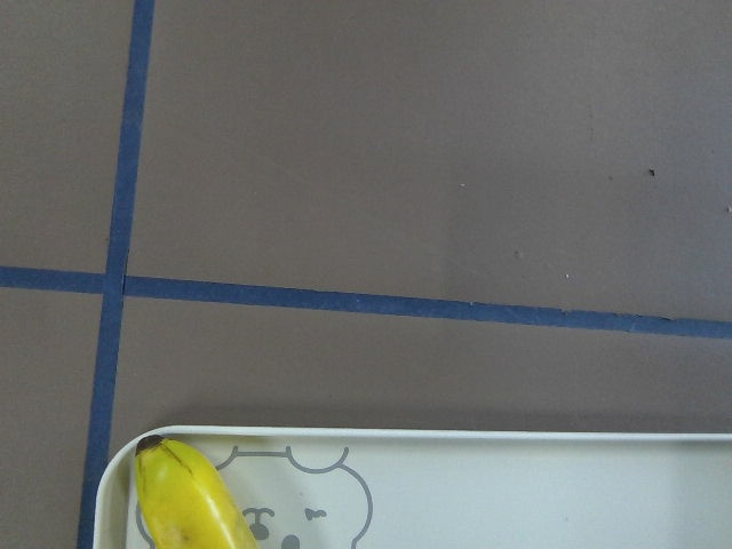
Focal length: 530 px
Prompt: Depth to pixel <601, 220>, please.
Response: 0.300 metres

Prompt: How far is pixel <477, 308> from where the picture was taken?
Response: 0.287 metres

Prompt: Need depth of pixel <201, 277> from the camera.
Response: 0.267 metres

